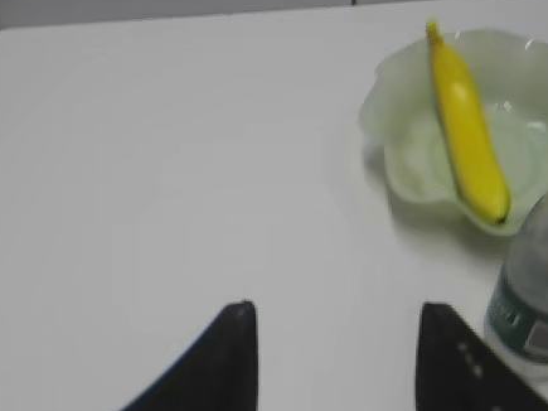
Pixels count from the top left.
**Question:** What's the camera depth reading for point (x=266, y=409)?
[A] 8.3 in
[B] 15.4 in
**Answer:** B

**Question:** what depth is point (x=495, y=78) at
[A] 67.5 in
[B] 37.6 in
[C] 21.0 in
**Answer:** C

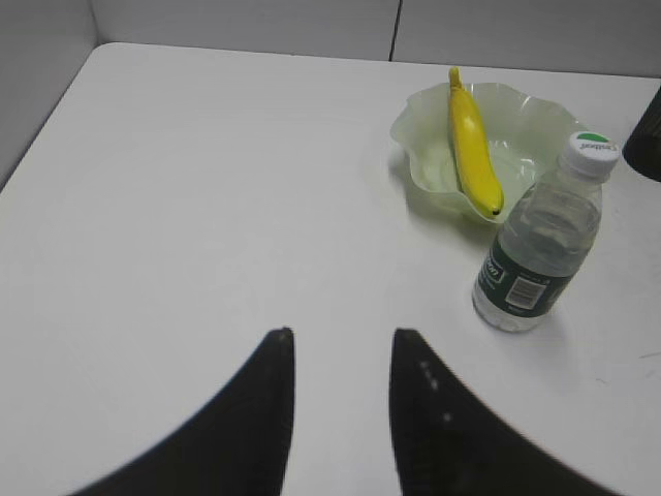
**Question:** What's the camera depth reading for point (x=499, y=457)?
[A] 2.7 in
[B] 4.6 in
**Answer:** A

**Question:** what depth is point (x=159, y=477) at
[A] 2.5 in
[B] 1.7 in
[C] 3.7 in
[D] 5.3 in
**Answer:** A

